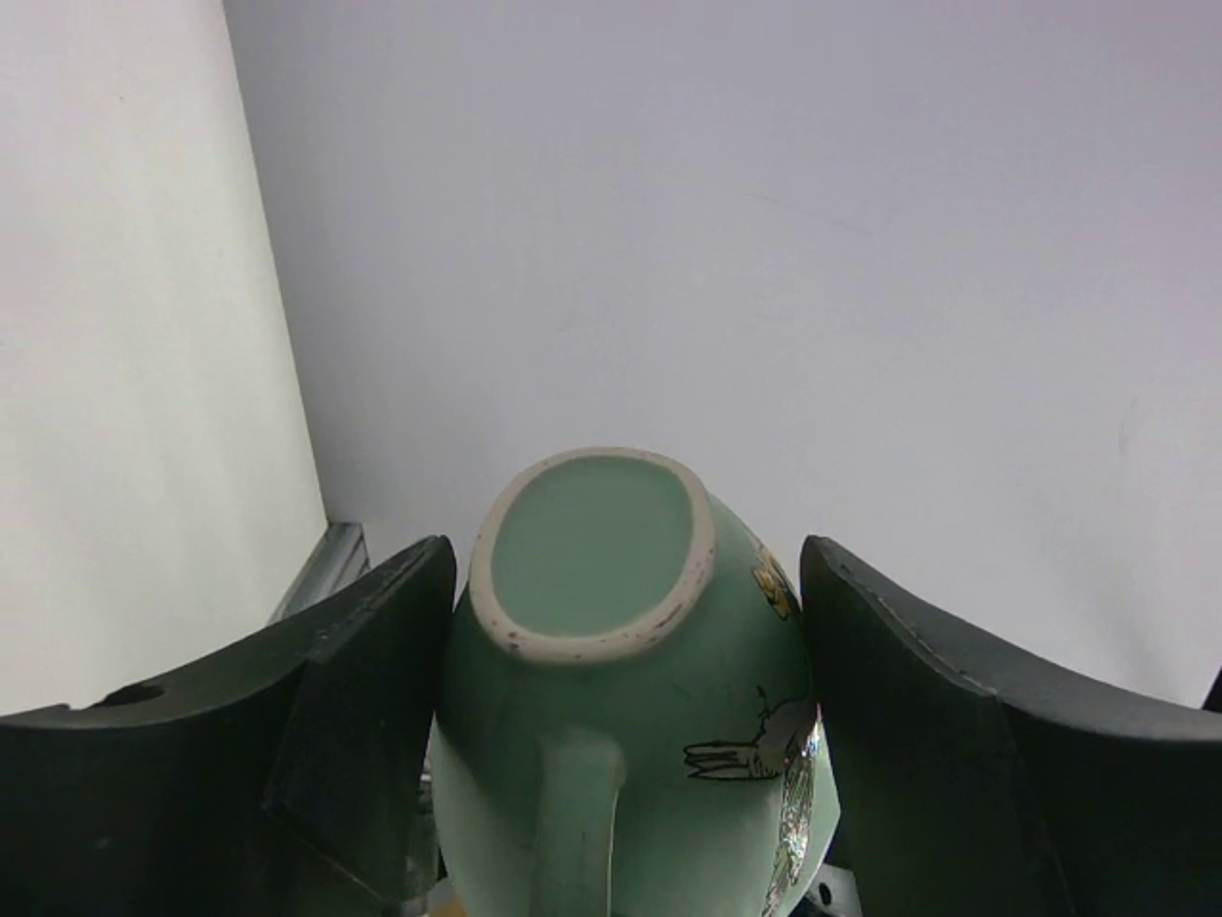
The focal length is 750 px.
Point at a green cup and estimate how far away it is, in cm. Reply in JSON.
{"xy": [631, 755], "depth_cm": 11.0}
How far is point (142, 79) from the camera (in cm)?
39.8
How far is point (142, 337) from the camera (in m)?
0.40
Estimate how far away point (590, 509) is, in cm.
13.1
